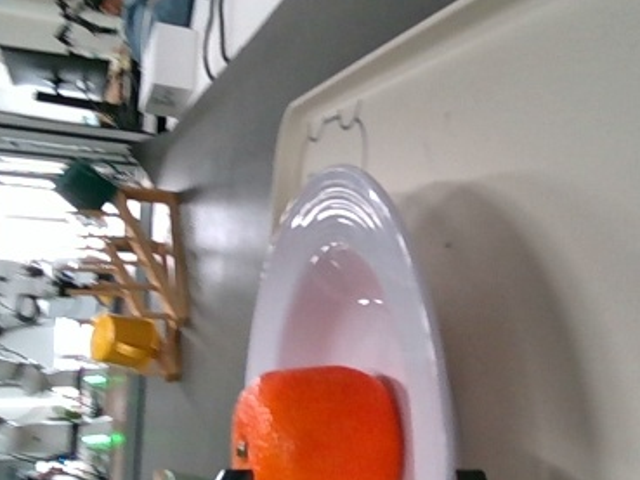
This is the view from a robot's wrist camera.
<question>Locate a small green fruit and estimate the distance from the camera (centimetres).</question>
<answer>not found</answer>
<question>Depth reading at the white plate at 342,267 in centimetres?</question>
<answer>approximately 27.7 centimetres</answer>
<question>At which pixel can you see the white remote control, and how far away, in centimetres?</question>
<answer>not in frame</answer>
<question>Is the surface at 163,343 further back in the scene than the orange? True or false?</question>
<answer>true</answer>
